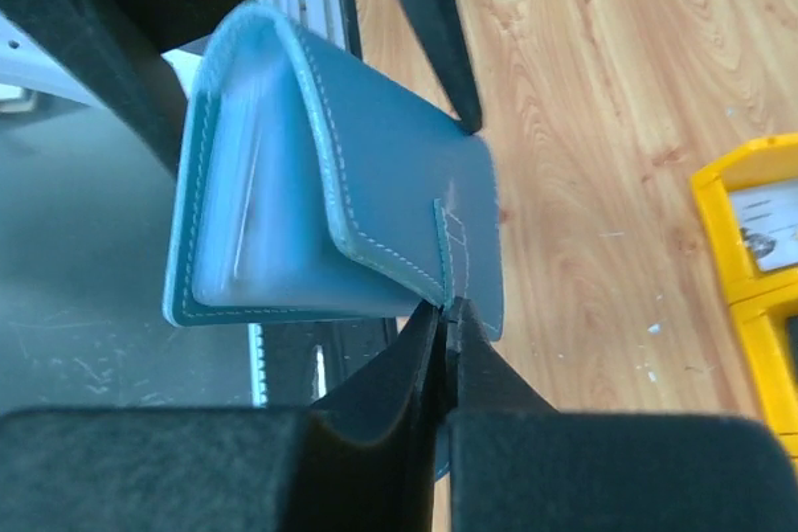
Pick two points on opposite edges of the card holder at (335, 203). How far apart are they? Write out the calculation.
True span ≈ 9.2 cm
Opposite edges: (182, 162), (492, 173)
Span in the image = √((492 − 182)² + (173 − 162)²) = 310 px
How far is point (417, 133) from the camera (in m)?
0.162
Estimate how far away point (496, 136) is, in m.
0.581
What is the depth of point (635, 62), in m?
0.592
